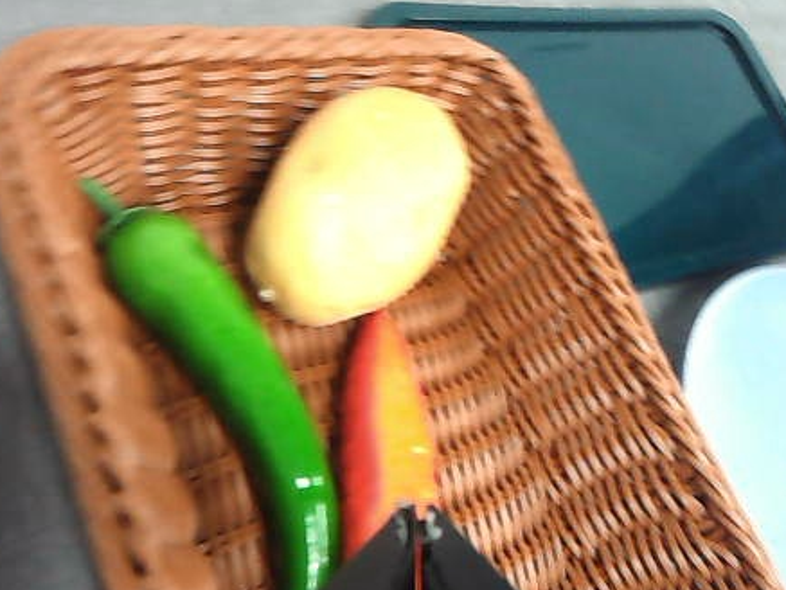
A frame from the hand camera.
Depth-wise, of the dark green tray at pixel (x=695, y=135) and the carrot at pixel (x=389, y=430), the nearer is the carrot.
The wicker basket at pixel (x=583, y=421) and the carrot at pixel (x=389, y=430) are 8 cm apart.
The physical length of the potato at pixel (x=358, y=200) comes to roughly 9 cm.
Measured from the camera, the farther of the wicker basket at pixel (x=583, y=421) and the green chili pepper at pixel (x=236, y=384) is the wicker basket.
